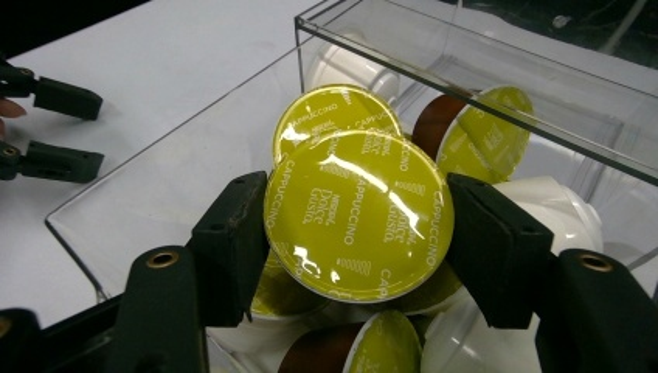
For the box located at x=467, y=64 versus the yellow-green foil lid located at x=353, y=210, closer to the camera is the yellow-green foil lid.
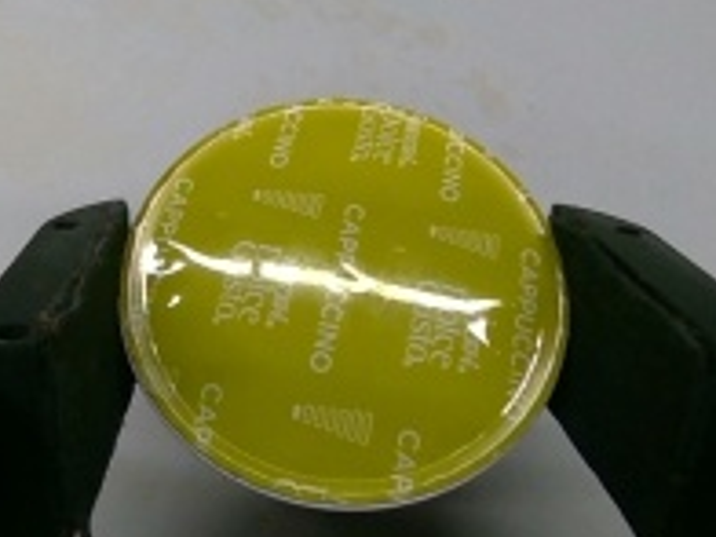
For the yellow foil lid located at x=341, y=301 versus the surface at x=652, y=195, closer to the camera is the yellow foil lid located at x=341, y=301.
